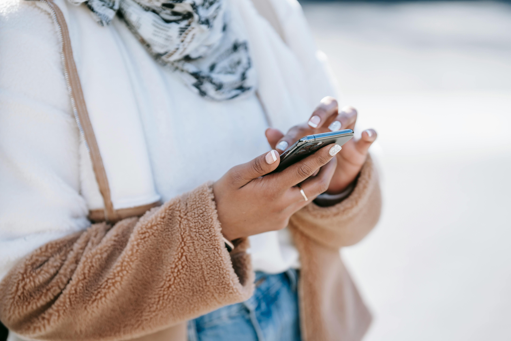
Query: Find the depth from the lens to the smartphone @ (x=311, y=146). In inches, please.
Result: 22.9 inches
